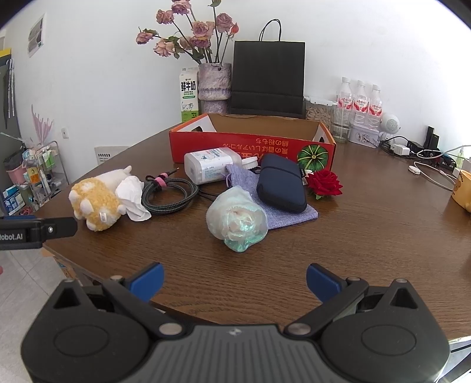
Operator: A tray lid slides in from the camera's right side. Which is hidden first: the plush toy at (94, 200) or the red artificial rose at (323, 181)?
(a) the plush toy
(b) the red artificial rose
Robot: (b)
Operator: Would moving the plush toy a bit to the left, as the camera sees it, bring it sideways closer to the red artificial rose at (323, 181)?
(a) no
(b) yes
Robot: (a)
